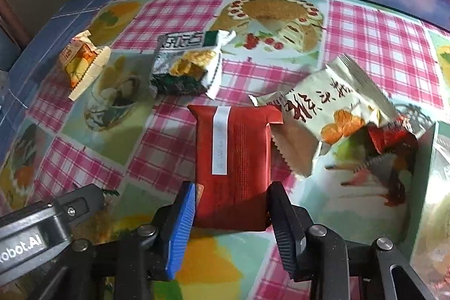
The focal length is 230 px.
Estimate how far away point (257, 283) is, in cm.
11.3
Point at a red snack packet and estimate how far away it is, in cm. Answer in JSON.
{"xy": [232, 136], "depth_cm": 12.1}
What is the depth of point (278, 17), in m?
0.21
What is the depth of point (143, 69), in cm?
21.8
